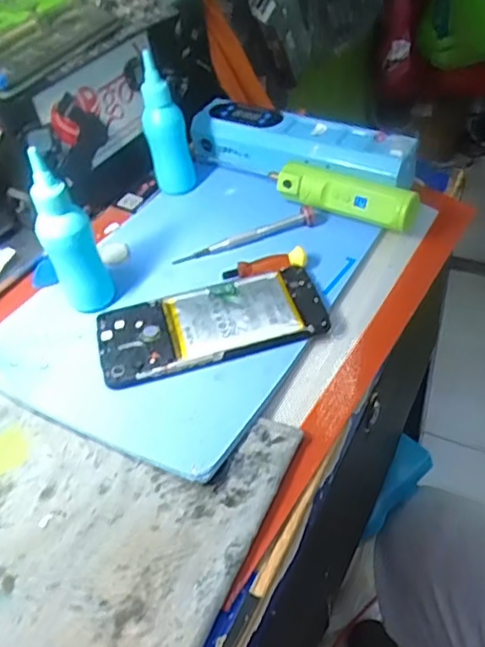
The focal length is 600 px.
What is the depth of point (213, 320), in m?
0.425
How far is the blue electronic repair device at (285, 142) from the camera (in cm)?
54.8
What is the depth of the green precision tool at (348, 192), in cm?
50.4
